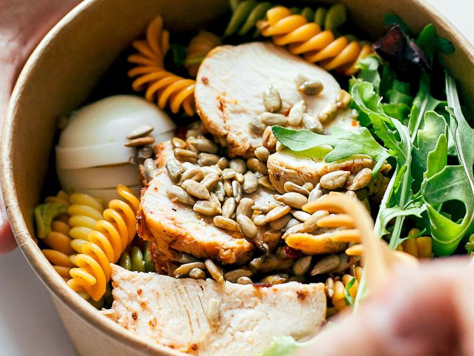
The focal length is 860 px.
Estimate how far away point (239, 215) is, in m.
0.252
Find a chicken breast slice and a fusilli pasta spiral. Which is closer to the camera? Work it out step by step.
Chicken breast slice: at (215, 312), depth ≈ 23.8 cm
Fusilli pasta spiral: at (313, 41), depth ≈ 28.3 cm
Compare the depths: 23.8 < 28.3
Closer: chicken breast slice
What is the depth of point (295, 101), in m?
0.277
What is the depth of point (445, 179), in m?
0.243
